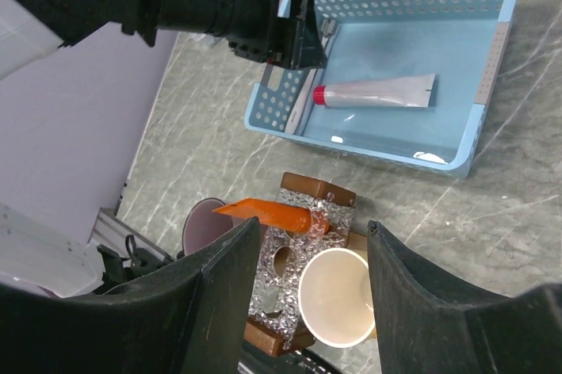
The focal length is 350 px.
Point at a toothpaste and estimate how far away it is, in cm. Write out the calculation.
Pixel: (403, 92)
Edge pixels: (314, 101), (431, 90)
Size in pixels = √((431 - 314)² + (101 - 90)²) = 118 px
Physical size ≈ 15.4 cm
Depth = focal length × physical size / size in pixels = 350 × 15.4 / 118 = 45.7 cm
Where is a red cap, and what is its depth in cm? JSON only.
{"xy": [319, 92], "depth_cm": 47.0}
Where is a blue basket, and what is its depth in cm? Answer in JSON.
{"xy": [410, 33], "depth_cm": 44.9}
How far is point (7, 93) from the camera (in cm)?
61.3
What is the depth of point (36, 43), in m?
0.246
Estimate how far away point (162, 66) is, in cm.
81.5
